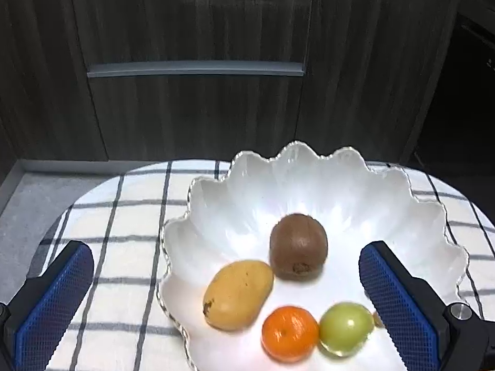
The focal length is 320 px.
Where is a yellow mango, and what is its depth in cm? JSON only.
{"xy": [238, 294], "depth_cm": 25.2}
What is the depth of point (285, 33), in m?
0.751
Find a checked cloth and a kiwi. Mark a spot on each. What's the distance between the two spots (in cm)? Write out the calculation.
Checked cloth: at (114, 326), depth ≈ 26.1 cm
Kiwi: at (299, 247), depth ≈ 27.5 cm
Difference across the image ≈ 18.8 cm
Depth difference = 27.5 − 26.1 = 1.4 cm
Total distance = √(difference across the image² + depth difference²) = √(18.8² + 1.4²) = 18.9 cm
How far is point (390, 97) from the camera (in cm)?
84.9
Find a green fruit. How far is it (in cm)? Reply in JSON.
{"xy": [346, 328], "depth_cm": 21.6}
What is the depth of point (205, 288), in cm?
27.8
